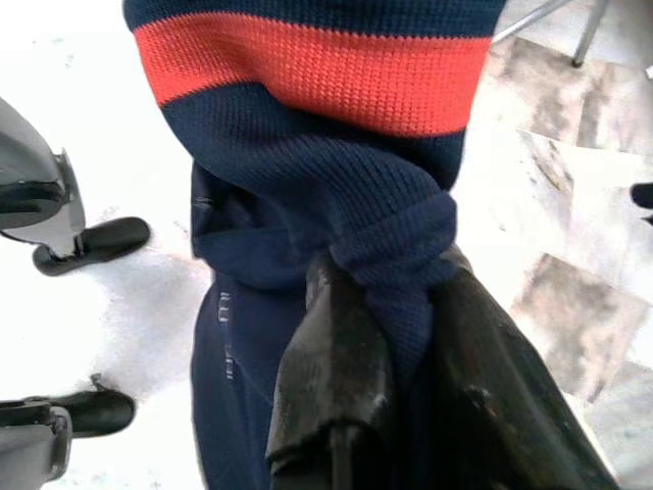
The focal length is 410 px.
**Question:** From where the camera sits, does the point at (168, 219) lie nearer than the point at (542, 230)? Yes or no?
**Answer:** Yes.

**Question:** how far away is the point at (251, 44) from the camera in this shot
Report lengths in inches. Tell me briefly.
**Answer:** The point at (251, 44) is at a depth of 2.7 inches.

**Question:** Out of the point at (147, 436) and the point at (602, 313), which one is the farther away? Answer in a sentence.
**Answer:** Seen from the camera, of the point at (147, 436) and the point at (602, 313) the further one is the point at (602, 313).

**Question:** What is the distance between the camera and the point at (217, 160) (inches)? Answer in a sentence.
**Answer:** From the lens, the point at (217, 160) is about 3.1 inches away.

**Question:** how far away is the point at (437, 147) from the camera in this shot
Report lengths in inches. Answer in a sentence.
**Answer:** In this image, the depth of the point at (437, 147) is roughly 2.7 inches.

